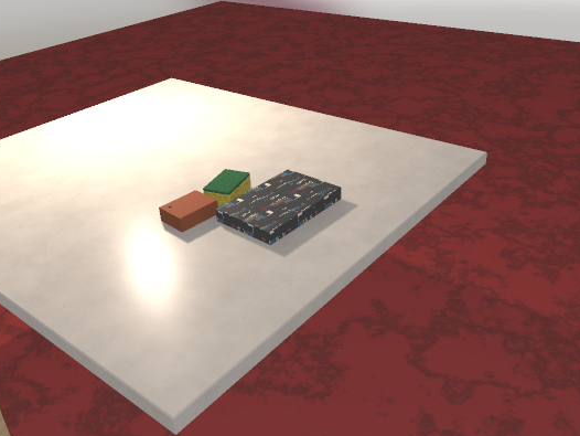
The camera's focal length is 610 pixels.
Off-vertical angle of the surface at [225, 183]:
90 deg
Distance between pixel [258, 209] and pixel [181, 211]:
14.1 cm
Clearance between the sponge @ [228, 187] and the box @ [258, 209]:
1.6 cm
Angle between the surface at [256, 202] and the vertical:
90 deg
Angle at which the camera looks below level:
31 deg
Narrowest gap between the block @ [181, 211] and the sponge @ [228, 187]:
0.9 cm
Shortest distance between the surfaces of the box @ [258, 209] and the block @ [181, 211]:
1.8 cm
